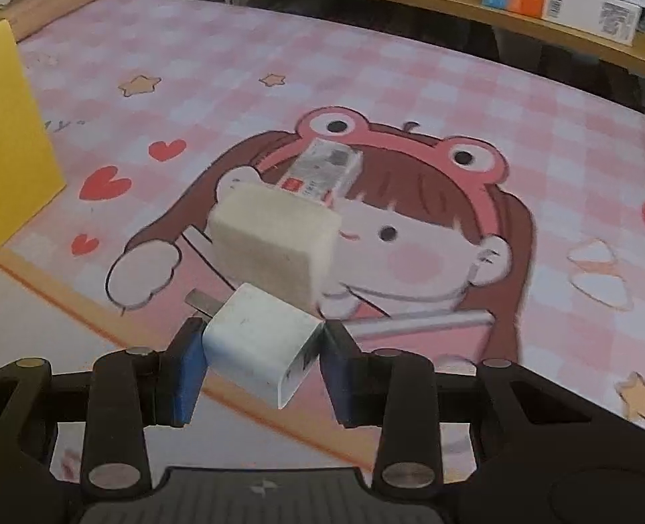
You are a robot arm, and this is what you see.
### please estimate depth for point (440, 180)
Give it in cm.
Approximately 29.2 cm

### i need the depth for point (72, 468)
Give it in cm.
Approximately 17.4 cm

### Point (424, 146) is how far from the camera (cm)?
Approximately 31.4 cm

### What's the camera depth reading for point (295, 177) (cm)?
Approximately 26.9 cm

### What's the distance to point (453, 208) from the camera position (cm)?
Approximately 27.8 cm

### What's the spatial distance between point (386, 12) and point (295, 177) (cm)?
Approximately 31.9 cm

